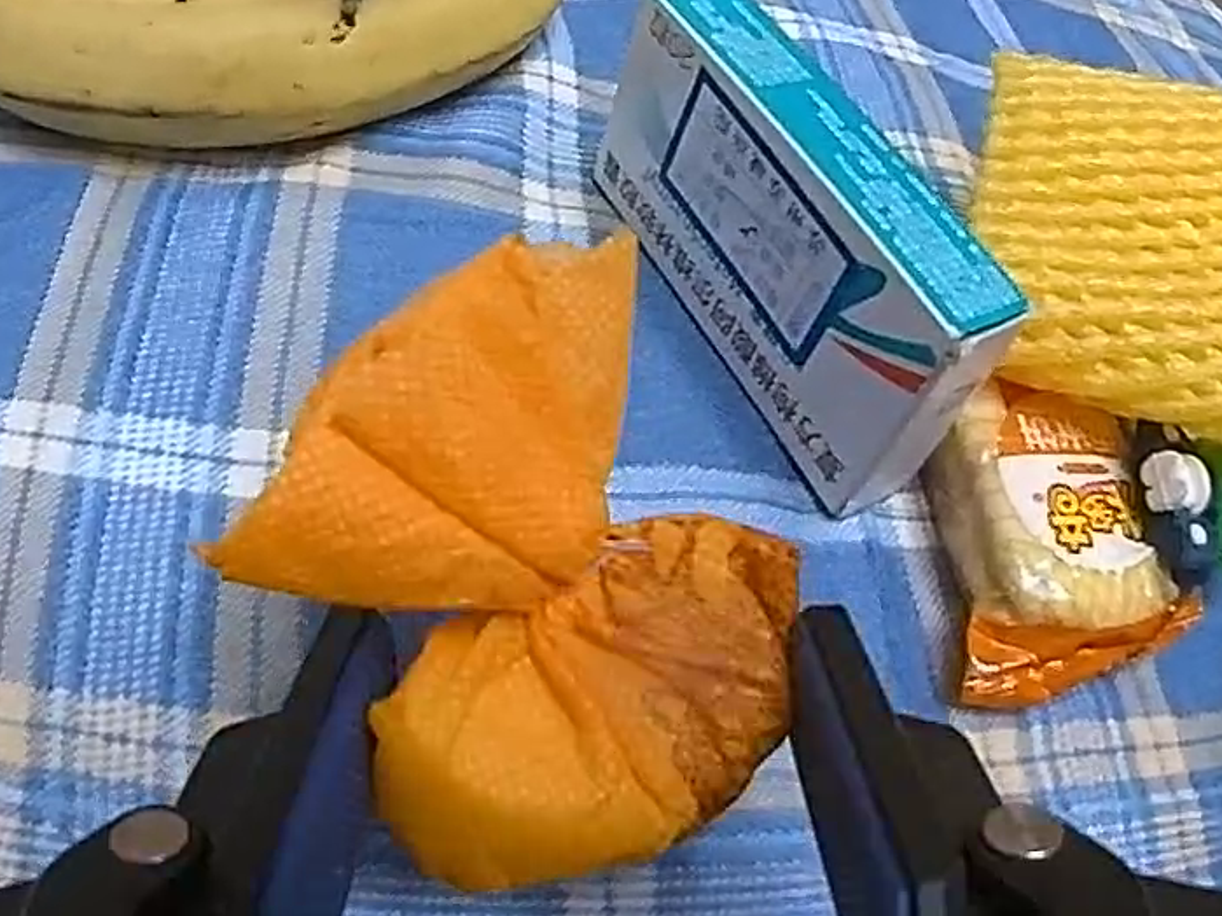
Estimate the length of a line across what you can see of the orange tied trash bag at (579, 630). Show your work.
Real size ≈ 6.2 cm
Edges: (371, 328), (709, 819)
Apparent size = √((709 - 371)² + (819 - 328)²) = 596 px
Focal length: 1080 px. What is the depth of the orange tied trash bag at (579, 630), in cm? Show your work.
Distance from the camera = focal length · real size / apparent size = 1080 · 6.2 / 596 = 11.2 cm
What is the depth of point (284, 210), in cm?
19.5
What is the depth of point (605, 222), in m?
0.216
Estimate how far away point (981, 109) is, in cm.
28.3
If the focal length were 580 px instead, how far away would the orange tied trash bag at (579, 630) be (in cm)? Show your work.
Distance from the camera = focal length · real size / apparent size = 580 · 6.2 / 596 = 6.0 cm
